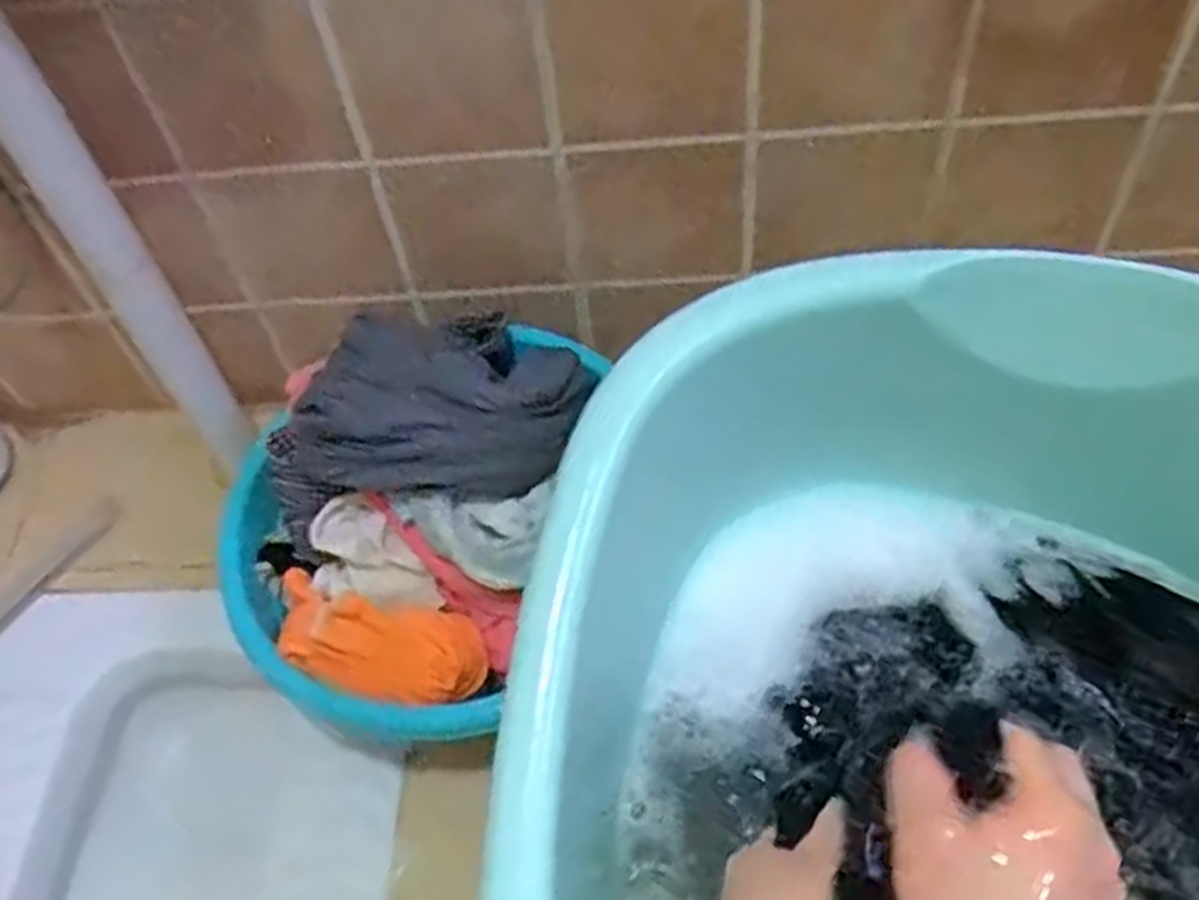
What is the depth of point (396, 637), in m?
0.70
